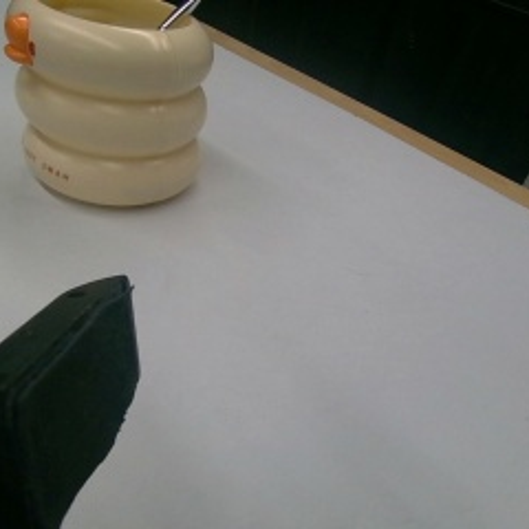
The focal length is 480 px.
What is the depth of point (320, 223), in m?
0.321
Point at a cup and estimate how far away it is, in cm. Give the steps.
Position in the image: (111, 98)
Endpoints: (18, 103), (206, 103)
Span in pixels = 206 - 18 = 188 px
Physical span: about 9.7 cm
Distance = focal length * physical span / span in pixels = 480 * 9.7 / 188 = 24.8 cm
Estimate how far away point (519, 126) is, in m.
1.630
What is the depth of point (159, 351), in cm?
20.9
